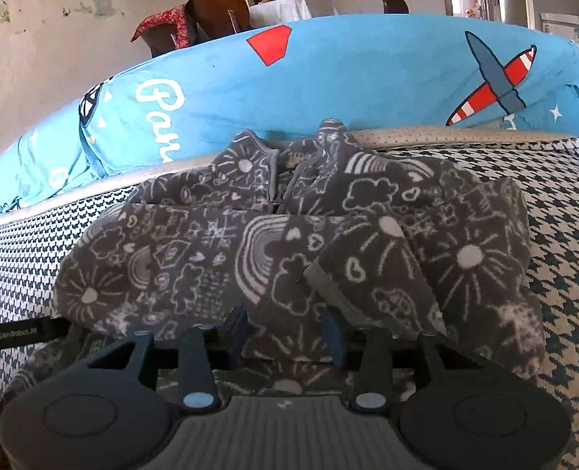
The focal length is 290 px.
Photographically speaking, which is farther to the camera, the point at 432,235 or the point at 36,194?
the point at 36,194

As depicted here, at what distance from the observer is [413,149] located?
31.4 centimetres

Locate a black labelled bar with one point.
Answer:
[14,332]

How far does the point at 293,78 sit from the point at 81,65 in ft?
5.22

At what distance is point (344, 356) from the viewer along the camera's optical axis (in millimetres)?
86

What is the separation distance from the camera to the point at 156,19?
1.10m

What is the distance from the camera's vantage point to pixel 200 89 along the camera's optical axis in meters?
0.35

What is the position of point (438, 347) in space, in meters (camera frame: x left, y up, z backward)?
(-0.045, -0.034, -0.076)

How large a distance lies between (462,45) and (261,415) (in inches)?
16.82

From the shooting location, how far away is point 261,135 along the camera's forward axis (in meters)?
0.37

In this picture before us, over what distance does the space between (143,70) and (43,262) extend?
0.32 meters

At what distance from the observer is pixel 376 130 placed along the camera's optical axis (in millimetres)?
335

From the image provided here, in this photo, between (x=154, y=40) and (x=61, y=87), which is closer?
(x=61, y=87)

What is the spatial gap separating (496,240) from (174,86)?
413 mm

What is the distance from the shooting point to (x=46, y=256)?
1.028ft

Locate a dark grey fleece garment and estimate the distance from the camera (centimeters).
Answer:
(266, 256), 19.7 centimeters

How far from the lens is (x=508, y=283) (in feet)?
0.38

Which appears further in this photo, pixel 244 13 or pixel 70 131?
pixel 244 13

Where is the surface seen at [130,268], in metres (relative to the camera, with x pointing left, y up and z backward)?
(0.136, -0.028, -0.222)

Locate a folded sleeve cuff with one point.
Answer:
(363,283)

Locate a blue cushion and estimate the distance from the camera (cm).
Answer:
(320, 83), 33.0 cm
